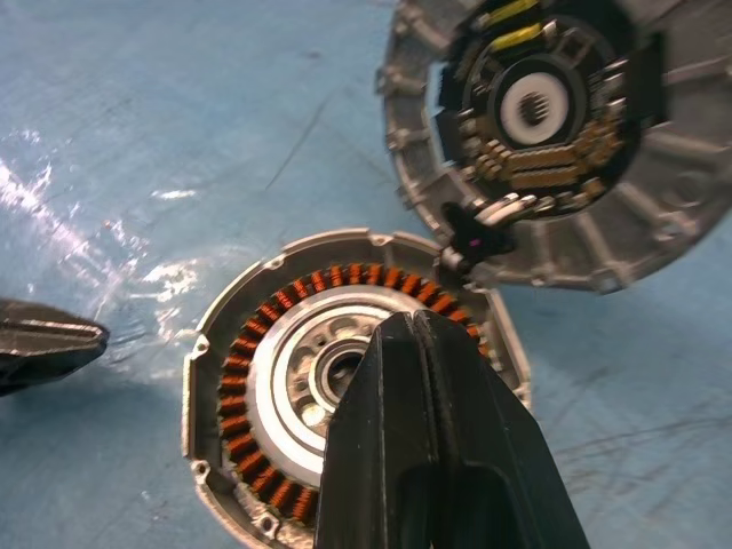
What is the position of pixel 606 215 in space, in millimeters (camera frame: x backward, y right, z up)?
(-106, 58, 14)

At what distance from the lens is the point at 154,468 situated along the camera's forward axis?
146mm

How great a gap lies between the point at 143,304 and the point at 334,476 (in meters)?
0.146

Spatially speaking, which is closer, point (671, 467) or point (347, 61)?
point (671, 467)

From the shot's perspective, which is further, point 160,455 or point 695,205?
point 160,455

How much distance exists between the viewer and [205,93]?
0.821 ft

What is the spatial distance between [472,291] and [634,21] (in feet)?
0.239

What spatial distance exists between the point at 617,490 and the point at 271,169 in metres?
0.184

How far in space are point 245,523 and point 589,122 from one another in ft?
0.409

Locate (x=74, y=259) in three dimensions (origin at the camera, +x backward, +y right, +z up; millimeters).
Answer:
(-196, -123, 6)

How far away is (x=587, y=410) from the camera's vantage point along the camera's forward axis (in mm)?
146

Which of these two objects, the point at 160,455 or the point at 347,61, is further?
the point at 347,61

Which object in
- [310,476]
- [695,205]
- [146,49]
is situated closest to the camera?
[695,205]

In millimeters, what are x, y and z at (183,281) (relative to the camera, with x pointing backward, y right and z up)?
(-186, -72, -3)

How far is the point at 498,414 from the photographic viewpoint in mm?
66

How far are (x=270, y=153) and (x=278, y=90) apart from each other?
48 mm

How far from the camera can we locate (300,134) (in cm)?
22.8

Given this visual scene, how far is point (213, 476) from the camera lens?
115 millimetres

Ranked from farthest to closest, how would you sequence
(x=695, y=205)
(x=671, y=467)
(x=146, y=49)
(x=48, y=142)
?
(x=146, y=49)
(x=48, y=142)
(x=671, y=467)
(x=695, y=205)

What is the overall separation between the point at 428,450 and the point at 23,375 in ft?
0.457

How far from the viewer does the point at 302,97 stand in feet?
0.794

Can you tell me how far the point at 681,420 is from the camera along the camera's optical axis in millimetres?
143

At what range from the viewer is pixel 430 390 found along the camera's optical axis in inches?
2.76
